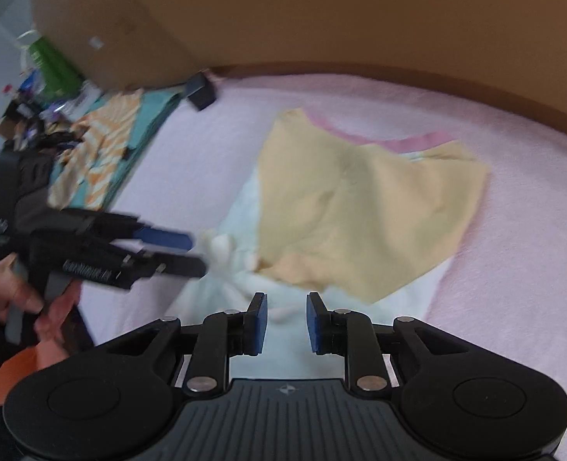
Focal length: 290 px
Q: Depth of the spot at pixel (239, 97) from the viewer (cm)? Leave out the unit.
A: 44.7
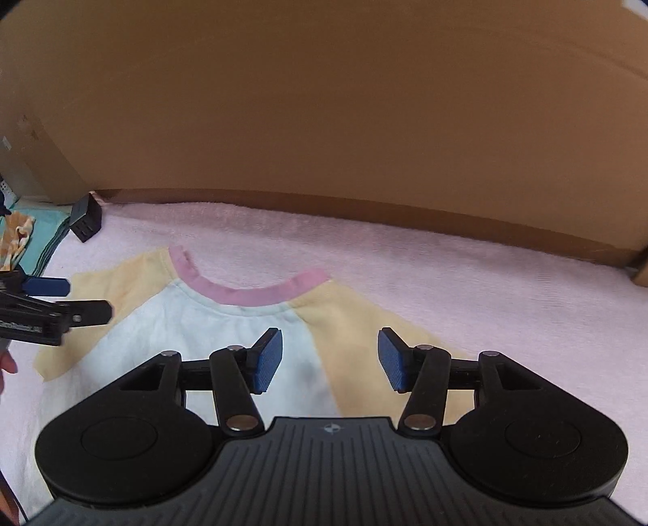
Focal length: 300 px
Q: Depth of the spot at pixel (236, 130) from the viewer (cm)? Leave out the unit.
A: 20.3
